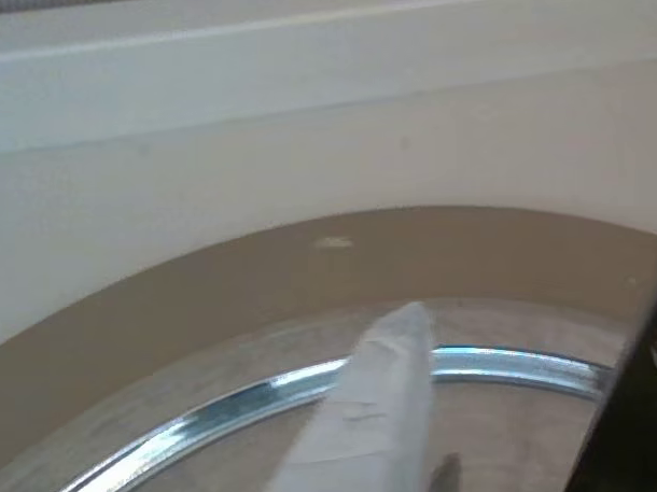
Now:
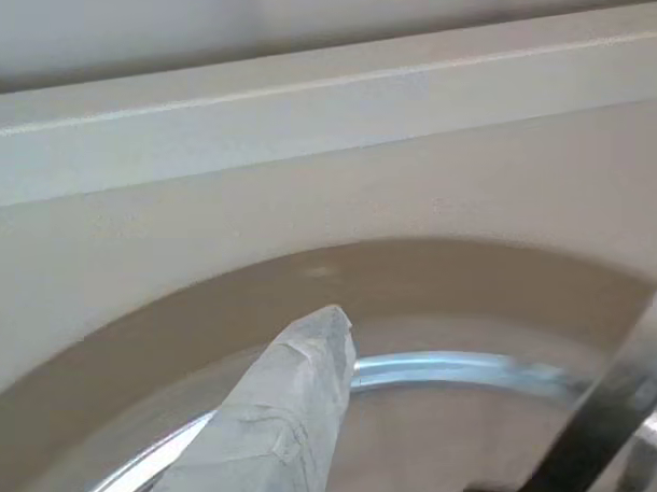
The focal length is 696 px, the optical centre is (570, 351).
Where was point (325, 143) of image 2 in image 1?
[350, 91]
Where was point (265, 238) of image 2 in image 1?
[276, 200]
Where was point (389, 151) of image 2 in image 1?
[424, 102]
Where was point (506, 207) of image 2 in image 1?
[561, 170]
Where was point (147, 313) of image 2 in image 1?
[134, 285]
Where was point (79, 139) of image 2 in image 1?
[61, 77]
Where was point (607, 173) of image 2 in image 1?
out of view
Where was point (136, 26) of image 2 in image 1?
out of view
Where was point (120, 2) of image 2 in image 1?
out of view
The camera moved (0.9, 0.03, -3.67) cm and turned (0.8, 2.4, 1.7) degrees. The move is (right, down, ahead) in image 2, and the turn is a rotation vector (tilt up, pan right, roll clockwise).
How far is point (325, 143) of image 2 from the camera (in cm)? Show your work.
In image 1: (350, 91)
Lens distortion: small
With the camera's turn undone = (350, 91) rotated by (-0.8, -2.4, -1.7) degrees = (311, 105)
Parallax in y = 105 − 143 = -38 px
Pixels from centre = 105 − 351 = -246 px
Depth = (focal length × move down − pixels from centre × move ahead) / parallax = (696 × 0.03 − (-246) × (-3.67)) / (-38) = (20.88 − 902.82) / (-38) = -881.94 / (-38) = 23.2 cm
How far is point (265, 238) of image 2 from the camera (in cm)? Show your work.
In image 1: (276, 200)
Lens distortion: small
With the camera's turn undone = (276, 200) rotated by (-0.8, -2.4, -1.7) degrees = (238, 217)
Parallax in x = 238 − 265 = -27 px
Pixels from centre = 238 − 570 = -332 px
Depth = (focal length × move right − pixels from centre × move ahead) / parallax = (696 × 0.9 − (-332) × (-3.67)) / (-27) = (626.4 − 1218.44) / (-27) = -592.04 / (-27) = 21.9 cm
